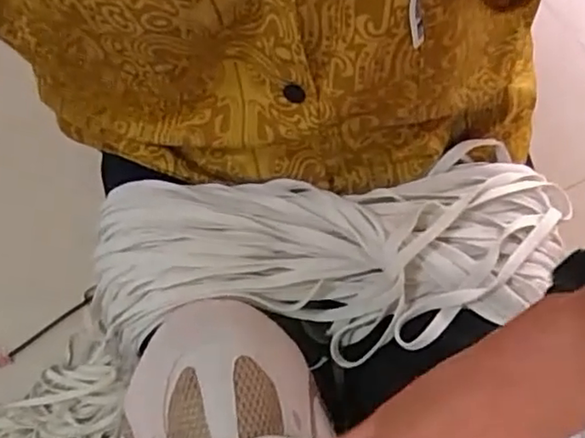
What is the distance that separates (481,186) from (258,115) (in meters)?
0.142

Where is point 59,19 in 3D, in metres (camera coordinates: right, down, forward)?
(-0.108, -0.092, 0.291)

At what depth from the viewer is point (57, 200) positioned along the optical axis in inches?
40.29

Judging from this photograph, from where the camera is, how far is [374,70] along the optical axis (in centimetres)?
29.7

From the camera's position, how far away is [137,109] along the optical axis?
364mm

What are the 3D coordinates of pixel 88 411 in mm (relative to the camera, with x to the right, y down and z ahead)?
(-220, 208, 678)

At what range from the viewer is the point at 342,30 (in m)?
0.288

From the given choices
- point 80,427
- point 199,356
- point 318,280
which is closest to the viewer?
point 199,356

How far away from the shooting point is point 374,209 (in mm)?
369

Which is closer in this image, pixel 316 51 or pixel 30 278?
pixel 316 51

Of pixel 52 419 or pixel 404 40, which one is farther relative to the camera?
pixel 52 419

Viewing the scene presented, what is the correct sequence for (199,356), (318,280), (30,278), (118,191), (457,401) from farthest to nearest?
(30,278) > (118,191) > (318,280) > (199,356) > (457,401)

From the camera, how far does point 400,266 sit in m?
0.352

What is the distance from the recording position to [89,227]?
1053 millimetres

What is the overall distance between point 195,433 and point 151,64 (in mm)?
191

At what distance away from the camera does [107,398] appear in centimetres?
67.1

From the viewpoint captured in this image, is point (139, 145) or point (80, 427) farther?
point (80, 427)

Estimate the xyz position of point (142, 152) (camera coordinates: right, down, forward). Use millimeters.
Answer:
(-97, -43, 403)

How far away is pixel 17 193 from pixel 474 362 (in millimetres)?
891

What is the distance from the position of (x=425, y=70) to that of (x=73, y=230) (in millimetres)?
852

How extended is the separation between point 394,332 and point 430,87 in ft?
0.460

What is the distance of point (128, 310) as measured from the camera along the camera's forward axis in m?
0.390

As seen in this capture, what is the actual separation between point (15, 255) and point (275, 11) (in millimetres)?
802
